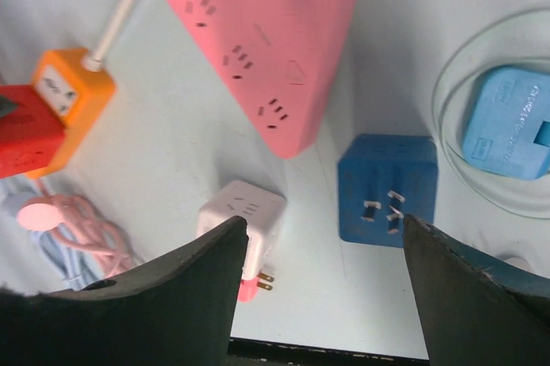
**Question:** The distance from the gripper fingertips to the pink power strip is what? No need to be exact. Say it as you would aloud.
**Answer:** thirteen centimetres

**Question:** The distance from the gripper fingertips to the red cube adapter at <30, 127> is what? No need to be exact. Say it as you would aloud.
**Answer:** twenty-nine centimetres

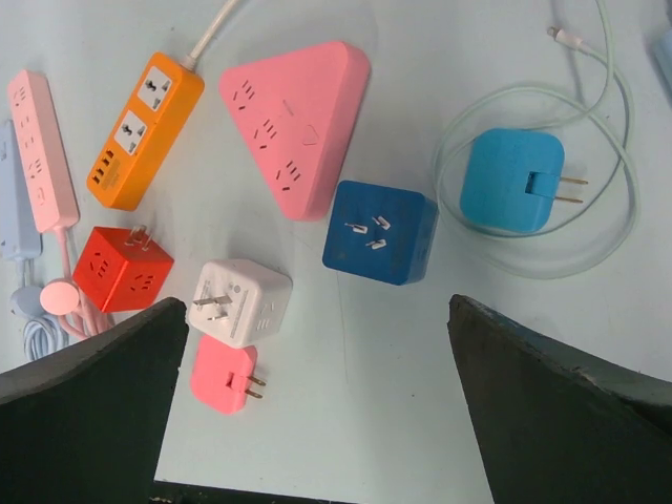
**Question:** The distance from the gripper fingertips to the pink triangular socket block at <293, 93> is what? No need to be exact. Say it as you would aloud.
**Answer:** twenty-four centimetres

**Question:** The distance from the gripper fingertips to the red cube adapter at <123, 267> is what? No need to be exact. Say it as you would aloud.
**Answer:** thirty centimetres

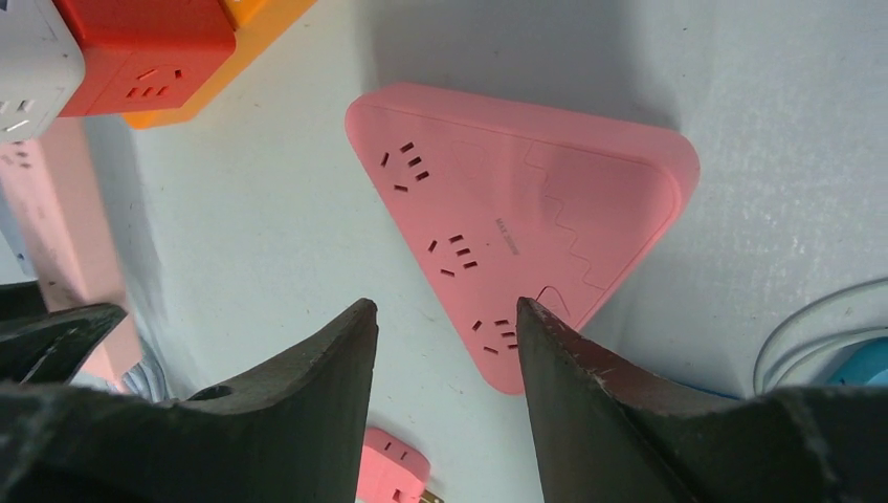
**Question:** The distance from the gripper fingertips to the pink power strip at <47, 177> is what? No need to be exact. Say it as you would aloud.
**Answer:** twenty-four centimetres

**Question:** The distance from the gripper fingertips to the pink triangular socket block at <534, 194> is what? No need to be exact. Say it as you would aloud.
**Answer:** five centimetres

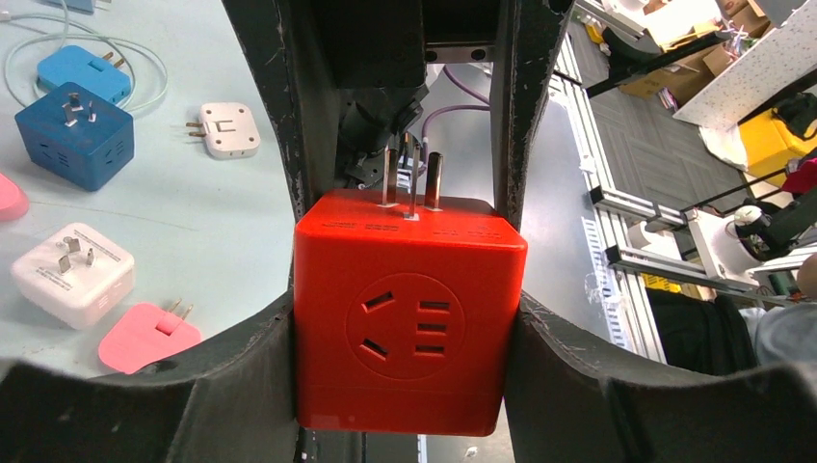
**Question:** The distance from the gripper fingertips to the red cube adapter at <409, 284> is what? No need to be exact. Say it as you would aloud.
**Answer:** five centimetres

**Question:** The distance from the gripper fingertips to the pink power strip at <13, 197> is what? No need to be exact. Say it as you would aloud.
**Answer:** thirty-seven centimetres

